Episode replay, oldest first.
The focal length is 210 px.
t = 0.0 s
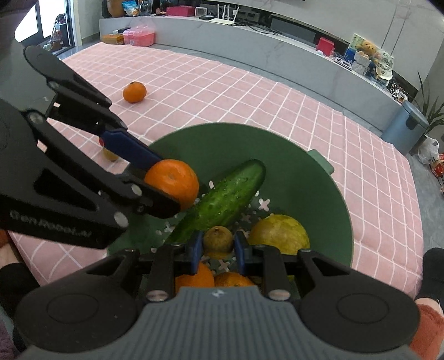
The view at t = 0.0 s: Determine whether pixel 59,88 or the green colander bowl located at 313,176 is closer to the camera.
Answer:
pixel 59,88
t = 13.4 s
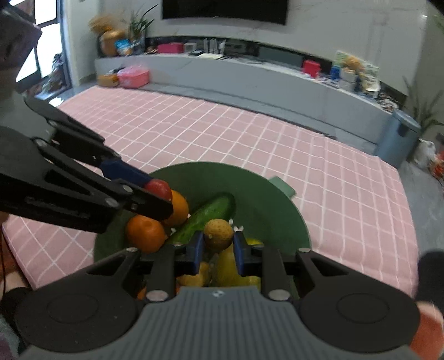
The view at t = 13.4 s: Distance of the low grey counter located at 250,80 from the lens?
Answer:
~59.7 inches
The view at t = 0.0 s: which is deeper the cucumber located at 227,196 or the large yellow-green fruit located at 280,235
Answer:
the cucumber
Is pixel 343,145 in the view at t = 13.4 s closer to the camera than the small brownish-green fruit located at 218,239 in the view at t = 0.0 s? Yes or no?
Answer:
no
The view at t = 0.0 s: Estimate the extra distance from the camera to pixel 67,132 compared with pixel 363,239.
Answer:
~1.8 inches
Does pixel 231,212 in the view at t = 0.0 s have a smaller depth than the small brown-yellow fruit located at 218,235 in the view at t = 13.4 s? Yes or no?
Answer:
no
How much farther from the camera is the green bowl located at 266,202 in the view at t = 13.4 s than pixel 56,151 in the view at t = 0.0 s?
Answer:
6.3 inches
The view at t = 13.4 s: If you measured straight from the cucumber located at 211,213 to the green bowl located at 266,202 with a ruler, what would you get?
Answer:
~2.4 inches
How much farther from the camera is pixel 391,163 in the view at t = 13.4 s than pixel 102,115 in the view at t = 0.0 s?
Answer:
37.2 inches
